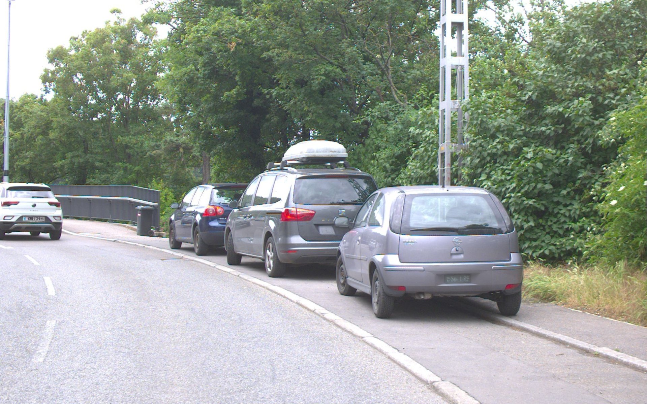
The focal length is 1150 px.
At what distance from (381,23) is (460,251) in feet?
41.2

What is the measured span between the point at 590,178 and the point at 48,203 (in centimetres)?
1917

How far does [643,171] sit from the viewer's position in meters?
12.5

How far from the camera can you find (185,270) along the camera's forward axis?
66.4 ft

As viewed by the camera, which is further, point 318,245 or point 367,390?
point 318,245

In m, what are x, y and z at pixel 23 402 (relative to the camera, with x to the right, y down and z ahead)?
(-2.12, 1.45, 8.22)

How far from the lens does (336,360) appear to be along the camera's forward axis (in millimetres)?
10007

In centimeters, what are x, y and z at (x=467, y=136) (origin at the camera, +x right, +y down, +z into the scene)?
(219, -91, 1729)

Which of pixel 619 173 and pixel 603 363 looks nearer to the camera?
pixel 603 363

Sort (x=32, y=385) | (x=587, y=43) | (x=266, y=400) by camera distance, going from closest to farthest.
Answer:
(x=266, y=400), (x=32, y=385), (x=587, y=43)

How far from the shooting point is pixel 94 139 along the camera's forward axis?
53.1m

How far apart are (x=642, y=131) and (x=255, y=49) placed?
13.1 metres

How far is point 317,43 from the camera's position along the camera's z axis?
68.1 ft

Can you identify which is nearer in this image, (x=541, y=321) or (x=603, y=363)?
(x=603, y=363)

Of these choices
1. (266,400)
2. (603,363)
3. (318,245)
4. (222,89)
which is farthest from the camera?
(222,89)

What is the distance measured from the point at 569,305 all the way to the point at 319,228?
4.98 m

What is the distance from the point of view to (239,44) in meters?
24.1

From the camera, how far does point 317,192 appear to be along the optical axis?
17.4 meters

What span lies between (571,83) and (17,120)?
1700 inches

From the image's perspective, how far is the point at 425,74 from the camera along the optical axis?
20957 millimetres

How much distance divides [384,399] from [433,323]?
4.11 meters

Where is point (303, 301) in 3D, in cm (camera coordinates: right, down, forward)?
(-23, 128, 1428)

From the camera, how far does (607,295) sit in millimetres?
13062
